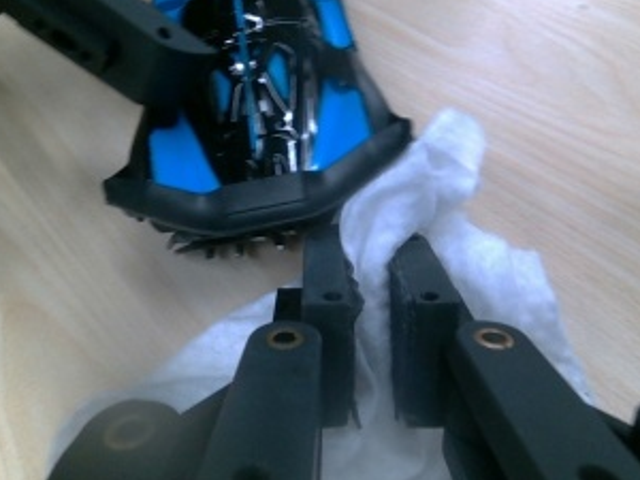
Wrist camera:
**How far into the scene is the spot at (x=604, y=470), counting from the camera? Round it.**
about 4 cm

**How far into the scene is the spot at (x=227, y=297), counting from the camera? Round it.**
about 12 cm

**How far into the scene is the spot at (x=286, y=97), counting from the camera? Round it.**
about 12 cm

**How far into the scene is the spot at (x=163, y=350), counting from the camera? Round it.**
about 11 cm

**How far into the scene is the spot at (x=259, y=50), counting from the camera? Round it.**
about 12 cm

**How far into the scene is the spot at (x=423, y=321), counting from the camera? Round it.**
about 7 cm

